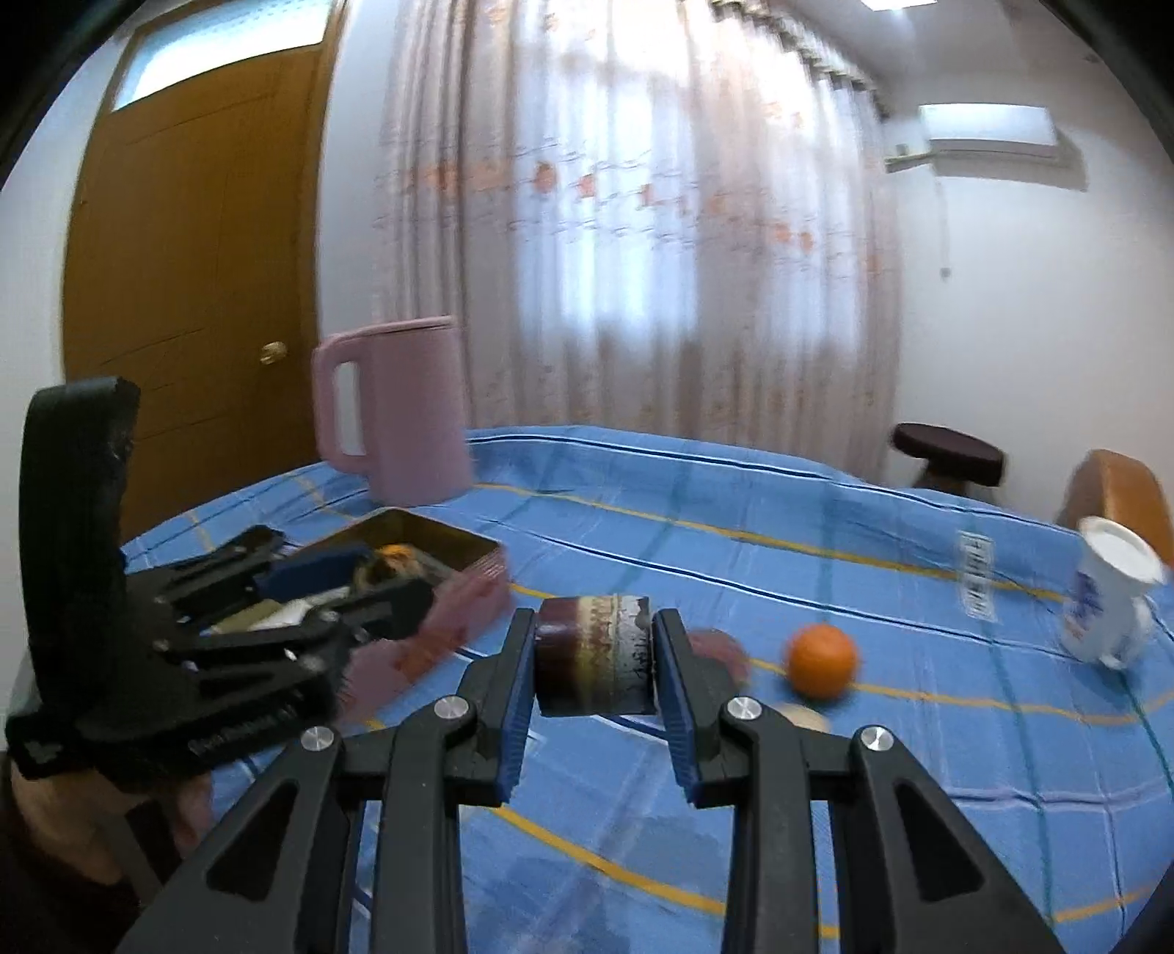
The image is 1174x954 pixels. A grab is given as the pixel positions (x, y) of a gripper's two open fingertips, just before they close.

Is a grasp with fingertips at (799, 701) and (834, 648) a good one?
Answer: Yes

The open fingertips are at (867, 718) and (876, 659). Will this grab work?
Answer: No

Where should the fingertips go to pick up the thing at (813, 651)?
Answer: [[754, 647], [878, 707]]

